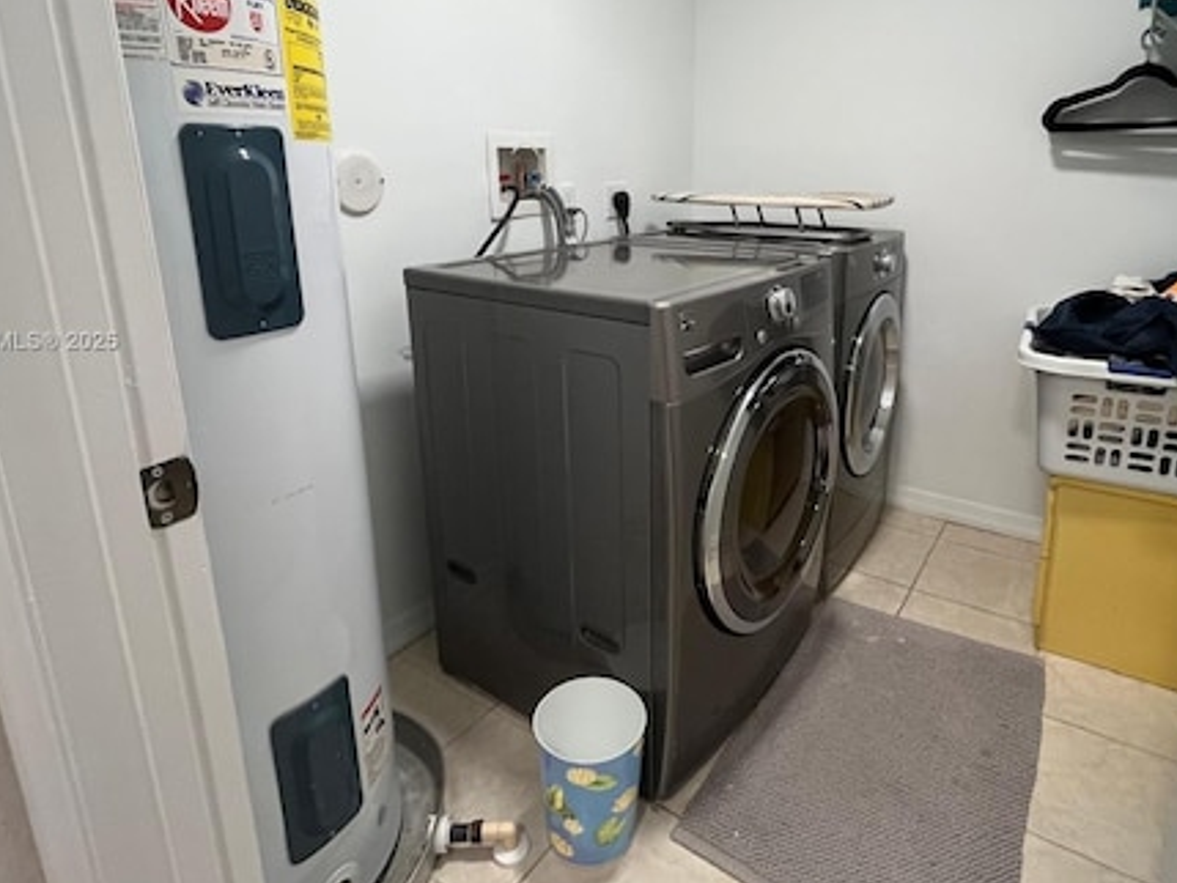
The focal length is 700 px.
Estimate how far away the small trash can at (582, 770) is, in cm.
119.9
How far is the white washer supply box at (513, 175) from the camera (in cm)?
189.1
